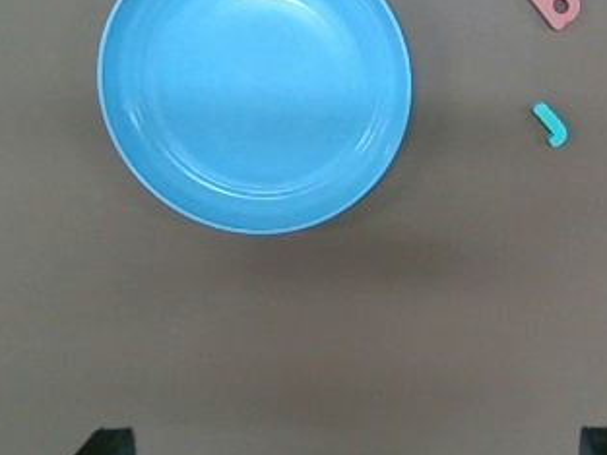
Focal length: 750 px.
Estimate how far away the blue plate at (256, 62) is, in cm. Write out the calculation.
Real size ≈ 19.6 cm
Opposite edges: (99, 81), (410, 81)
Size in pixels = 410 - 99 = 311 px
Distance from the camera = focal length · real size / size in pixels = 750 · 19.6 / 311 = 47.3 cm
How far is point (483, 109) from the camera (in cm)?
51.6
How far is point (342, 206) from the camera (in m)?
0.500
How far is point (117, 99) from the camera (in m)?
0.480
